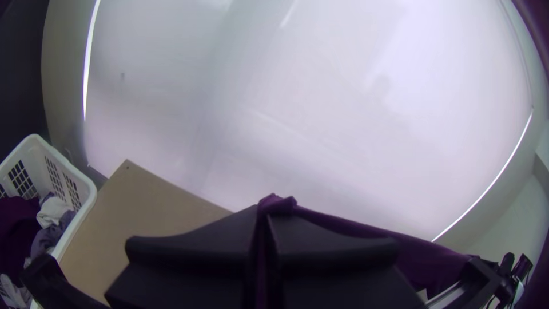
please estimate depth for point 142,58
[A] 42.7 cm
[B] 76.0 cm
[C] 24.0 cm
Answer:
A
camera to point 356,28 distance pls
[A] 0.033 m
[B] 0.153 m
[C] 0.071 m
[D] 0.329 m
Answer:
D
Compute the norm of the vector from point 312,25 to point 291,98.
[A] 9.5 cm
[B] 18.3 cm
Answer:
B
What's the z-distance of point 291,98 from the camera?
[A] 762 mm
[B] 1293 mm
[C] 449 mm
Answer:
C
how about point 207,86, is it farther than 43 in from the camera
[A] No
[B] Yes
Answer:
A
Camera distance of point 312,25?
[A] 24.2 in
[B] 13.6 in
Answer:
B
